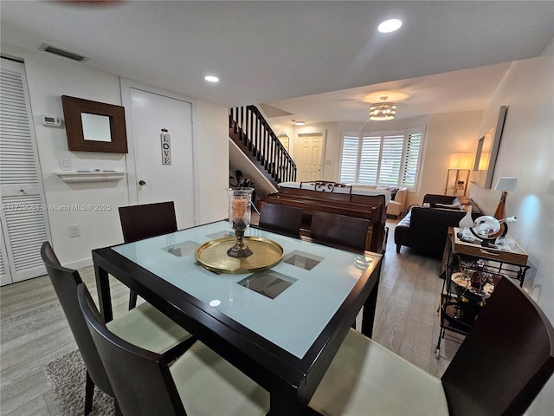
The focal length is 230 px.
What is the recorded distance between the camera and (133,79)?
2.74 m

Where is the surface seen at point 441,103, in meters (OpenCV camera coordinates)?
(3.21, -2.03, 4.41)

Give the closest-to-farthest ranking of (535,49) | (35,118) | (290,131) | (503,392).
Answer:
1. (503,392)
2. (535,49)
3. (35,118)
4. (290,131)

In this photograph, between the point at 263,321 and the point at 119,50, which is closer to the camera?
the point at 263,321

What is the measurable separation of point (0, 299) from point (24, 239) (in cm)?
57

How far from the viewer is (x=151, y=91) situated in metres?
2.95

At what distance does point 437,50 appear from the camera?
184cm

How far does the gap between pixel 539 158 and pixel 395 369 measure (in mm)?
1930

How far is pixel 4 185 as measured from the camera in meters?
2.12

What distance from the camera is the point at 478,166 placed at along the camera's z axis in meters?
3.77

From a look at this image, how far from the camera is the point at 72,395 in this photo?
125 cm

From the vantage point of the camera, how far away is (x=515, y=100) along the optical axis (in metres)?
2.50

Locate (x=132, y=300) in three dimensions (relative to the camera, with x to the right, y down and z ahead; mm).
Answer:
(-1060, 678, 1666)

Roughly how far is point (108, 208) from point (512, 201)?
4.30 m

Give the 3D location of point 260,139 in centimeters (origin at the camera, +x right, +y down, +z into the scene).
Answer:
(-37, -159, 525)

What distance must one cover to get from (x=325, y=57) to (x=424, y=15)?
0.79 meters

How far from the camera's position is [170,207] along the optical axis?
1990mm

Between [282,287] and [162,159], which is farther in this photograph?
[162,159]

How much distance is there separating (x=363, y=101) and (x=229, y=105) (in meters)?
2.61

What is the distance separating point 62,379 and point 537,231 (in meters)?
3.16

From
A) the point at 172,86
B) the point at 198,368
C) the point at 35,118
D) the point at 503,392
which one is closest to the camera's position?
the point at 503,392

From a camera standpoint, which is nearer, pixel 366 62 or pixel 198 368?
pixel 198 368

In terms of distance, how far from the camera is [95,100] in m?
2.52
